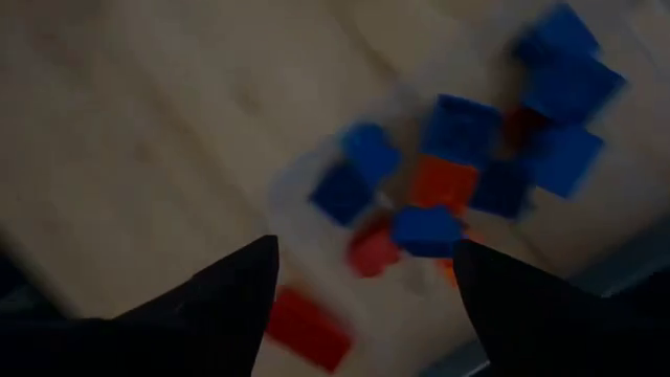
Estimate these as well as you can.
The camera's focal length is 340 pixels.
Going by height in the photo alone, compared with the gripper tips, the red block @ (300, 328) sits lower.
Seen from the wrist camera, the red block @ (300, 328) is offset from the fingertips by 37 mm left.
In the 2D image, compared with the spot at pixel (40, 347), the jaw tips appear higher.
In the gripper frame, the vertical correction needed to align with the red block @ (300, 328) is 124 mm down.
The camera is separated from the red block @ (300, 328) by 246 mm.
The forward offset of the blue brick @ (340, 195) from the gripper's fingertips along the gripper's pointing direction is 103 mm.
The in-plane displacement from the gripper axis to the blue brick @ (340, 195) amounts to 9 mm left and 22 mm down.
